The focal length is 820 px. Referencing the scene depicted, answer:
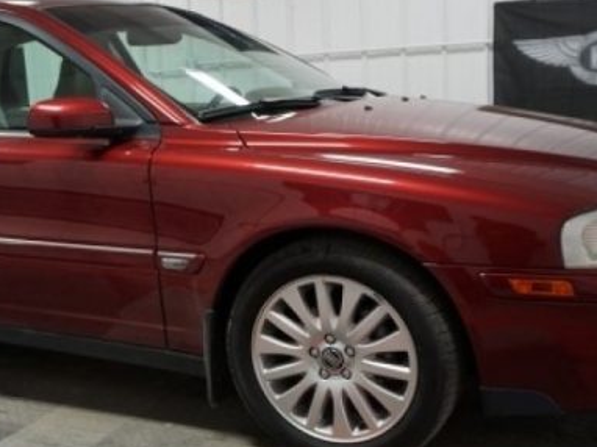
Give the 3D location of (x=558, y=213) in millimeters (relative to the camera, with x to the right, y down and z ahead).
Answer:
(606, -21, 2051)

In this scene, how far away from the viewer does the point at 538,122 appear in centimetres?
263

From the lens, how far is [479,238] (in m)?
2.07

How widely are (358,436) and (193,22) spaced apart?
1719 millimetres

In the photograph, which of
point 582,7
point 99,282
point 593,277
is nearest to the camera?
point 593,277

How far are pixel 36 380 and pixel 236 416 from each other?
2.82 feet

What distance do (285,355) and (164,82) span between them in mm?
940

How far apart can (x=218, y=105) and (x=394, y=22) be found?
4709mm

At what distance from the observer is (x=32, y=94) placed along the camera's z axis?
8.73 ft

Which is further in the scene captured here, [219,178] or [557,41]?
[557,41]

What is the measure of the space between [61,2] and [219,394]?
1.46 metres

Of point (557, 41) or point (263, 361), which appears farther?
point (557, 41)

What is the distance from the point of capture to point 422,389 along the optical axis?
7.11 ft

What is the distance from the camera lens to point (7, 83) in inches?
106

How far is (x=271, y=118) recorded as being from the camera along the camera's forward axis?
2.54 m

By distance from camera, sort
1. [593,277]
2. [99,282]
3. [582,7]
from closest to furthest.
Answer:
[593,277] < [99,282] < [582,7]

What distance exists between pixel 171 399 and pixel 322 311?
89 cm

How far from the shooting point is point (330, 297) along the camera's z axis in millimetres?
2250

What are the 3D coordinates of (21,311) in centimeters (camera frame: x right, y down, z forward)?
(-93, 29, 266)

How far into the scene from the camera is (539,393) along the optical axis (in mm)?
2145

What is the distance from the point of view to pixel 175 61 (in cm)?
278

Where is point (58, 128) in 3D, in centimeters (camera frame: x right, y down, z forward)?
(-68, -27, 230)

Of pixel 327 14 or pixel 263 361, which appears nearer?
pixel 263 361
